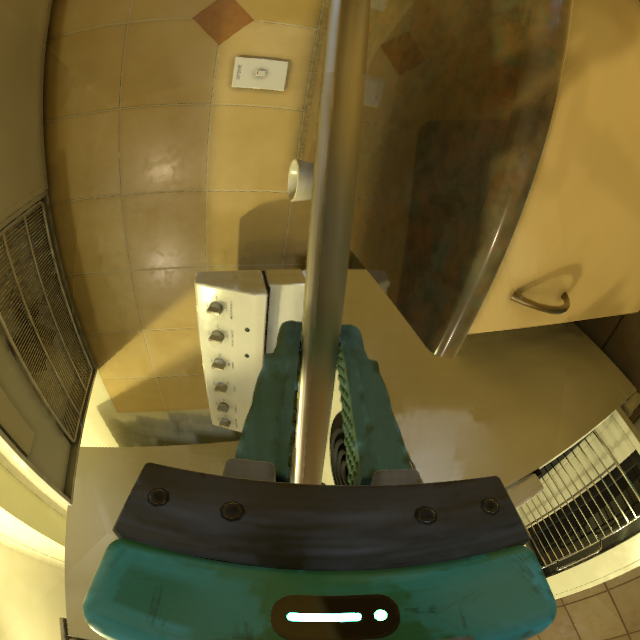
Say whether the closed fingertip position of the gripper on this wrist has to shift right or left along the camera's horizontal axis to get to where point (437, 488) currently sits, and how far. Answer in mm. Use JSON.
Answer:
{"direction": "right", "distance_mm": 25}

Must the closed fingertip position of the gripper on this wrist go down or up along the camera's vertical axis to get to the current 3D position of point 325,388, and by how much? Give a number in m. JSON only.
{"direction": "down", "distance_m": 0.025}

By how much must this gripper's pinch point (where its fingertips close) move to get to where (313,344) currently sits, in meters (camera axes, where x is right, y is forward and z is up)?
(-0.002, -0.033, -0.001)

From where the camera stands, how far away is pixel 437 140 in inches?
9.49

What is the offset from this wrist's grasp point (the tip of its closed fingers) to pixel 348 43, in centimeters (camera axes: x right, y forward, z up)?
(1.2, -7.6, 12.1)

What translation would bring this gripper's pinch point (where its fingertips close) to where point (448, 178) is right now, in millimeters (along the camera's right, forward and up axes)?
(111, 69, 131)

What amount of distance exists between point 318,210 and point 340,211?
0.013 m

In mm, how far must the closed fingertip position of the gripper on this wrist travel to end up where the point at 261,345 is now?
570

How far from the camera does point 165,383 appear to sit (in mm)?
990

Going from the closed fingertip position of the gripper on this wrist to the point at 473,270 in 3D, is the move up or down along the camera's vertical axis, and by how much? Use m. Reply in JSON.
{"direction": "up", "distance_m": 0.048}

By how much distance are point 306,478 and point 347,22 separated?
0.780 feet

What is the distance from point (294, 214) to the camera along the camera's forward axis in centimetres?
76.6

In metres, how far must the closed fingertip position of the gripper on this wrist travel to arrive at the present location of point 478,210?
0.159

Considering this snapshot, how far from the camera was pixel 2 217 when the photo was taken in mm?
347

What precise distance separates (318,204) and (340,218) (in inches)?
0.55

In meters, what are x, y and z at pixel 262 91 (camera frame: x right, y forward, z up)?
(-0.125, 0.554, 0.497)

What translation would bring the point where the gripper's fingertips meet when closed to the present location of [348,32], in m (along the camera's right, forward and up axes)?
(0.012, -0.078, 0.126)

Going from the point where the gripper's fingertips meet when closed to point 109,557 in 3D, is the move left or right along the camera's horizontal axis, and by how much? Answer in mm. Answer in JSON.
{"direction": "left", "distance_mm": 35}

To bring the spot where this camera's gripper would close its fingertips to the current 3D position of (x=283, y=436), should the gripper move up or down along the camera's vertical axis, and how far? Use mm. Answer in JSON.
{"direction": "down", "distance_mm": 24}

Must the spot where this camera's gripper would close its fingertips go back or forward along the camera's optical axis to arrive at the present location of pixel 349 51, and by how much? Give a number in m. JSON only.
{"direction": "back", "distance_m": 0.074}
